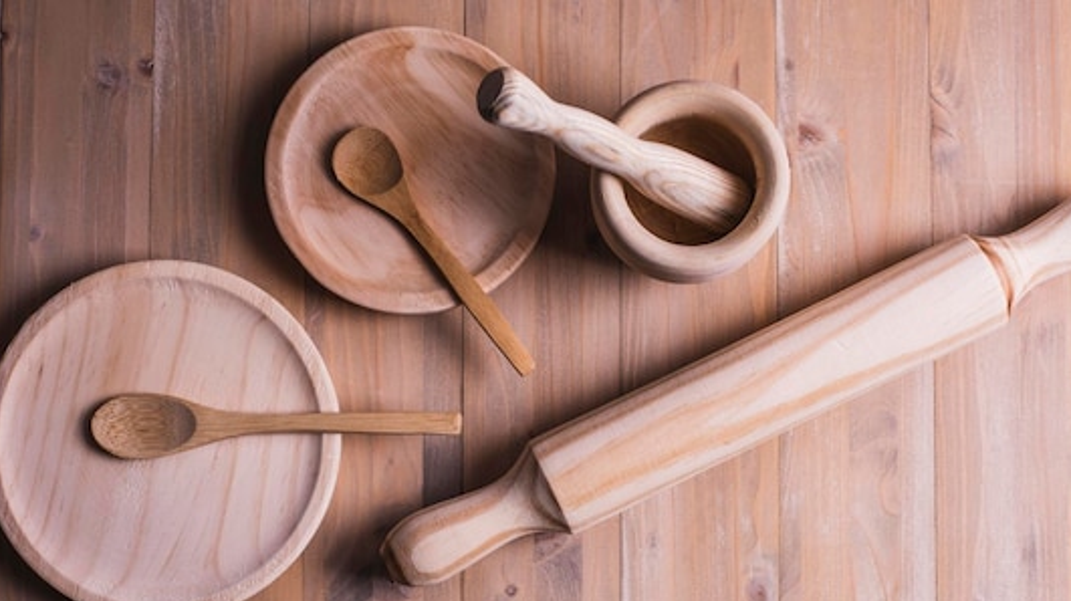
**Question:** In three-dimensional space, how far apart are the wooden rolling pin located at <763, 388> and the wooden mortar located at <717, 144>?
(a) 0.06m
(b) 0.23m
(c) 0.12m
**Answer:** (c)

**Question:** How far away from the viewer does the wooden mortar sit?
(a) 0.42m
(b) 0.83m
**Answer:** (b)

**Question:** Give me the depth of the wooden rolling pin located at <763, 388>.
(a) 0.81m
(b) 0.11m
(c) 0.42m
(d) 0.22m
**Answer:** (a)

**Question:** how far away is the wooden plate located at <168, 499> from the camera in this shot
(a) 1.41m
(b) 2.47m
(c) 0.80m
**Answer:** (c)

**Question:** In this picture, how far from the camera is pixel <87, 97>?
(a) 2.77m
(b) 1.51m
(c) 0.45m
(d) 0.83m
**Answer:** (d)

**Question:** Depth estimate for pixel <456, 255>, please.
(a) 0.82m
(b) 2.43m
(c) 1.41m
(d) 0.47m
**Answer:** (a)

